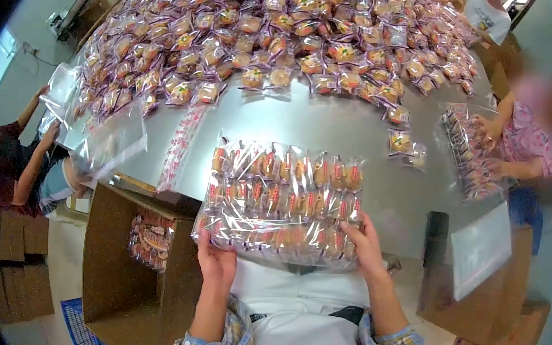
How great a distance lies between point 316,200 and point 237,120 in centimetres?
29.6

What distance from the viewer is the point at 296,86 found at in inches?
22.62

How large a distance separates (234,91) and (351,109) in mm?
331

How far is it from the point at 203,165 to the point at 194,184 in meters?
0.052

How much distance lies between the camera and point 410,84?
0.622 metres

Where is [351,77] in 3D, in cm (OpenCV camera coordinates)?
(20.7, -26.9, 53.1)

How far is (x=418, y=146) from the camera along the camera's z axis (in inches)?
19.40

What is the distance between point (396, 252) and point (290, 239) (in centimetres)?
29.9

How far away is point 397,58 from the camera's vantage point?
0.569 metres

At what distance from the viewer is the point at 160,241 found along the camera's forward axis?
26.97 inches

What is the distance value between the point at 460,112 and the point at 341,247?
1.971 feet

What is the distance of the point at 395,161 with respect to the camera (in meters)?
0.516

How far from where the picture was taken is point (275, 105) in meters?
0.562

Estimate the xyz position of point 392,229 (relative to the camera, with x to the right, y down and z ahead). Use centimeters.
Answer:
(29.9, 14.6, 47.8)

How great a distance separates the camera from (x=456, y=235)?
43.6 centimetres

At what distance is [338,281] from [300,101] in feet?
1.608

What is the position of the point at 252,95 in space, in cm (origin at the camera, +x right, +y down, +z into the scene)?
(-6.8, -21.6, 57.1)

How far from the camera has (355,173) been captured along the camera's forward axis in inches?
17.28
